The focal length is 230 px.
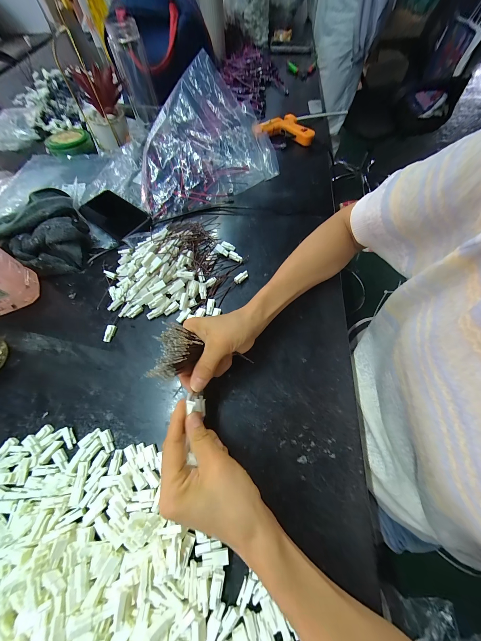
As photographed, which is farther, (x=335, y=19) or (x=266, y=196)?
(x=335, y=19)

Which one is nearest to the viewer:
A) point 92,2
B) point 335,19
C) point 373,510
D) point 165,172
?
point 373,510

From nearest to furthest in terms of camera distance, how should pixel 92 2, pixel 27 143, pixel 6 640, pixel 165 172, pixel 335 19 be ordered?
pixel 6 640 → pixel 165 172 → pixel 27 143 → pixel 92 2 → pixel 335 19

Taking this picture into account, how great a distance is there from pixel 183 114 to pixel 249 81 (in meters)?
0.49

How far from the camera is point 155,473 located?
0.25 metres

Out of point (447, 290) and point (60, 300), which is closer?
point (447, 290)

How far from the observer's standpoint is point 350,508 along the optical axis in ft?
0.77

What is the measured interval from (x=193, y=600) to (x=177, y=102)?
65.5 centimetres

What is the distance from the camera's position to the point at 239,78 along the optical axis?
27.94 inches

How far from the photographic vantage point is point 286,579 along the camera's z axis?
0.16m

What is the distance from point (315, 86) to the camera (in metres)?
0.77

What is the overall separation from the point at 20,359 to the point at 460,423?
52.1cm

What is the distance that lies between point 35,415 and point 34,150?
0.75 meters

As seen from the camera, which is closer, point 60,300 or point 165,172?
point 60,300

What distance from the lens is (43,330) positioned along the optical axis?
34.8cm

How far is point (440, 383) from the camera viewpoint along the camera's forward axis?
0.673 feet

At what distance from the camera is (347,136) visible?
1.25 m

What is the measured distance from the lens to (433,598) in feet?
2.32

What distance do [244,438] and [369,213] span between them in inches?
12.35

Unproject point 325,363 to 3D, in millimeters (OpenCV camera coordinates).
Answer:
(113, 57, 303)

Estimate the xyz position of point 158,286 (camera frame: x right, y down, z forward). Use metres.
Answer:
(-0.123, -0.051, 0.341)

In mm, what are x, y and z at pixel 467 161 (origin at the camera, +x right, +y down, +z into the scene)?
(186, -130, 185)

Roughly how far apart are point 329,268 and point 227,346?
19.8 cm
